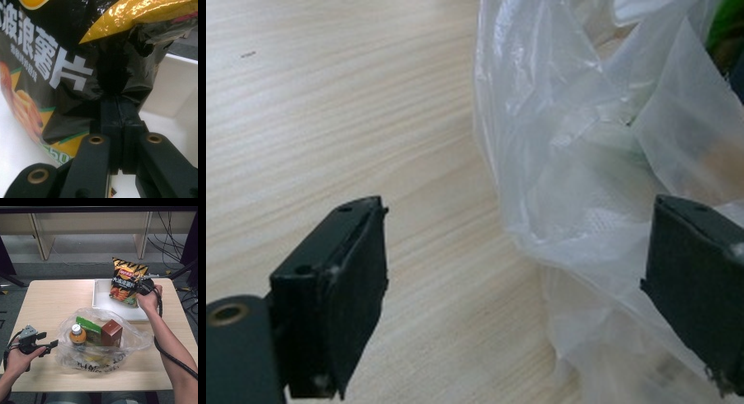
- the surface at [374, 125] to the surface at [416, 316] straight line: 11.0 centimetres
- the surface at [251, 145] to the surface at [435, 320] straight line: 12.7 centimetres
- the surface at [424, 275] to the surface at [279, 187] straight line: 8.0 centimetres
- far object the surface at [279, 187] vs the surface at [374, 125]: the surface at [374, 125]
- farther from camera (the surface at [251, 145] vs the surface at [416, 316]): the surface at [251, 145]
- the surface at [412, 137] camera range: 22.3 centimetres
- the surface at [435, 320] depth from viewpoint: 16.3 centimetres
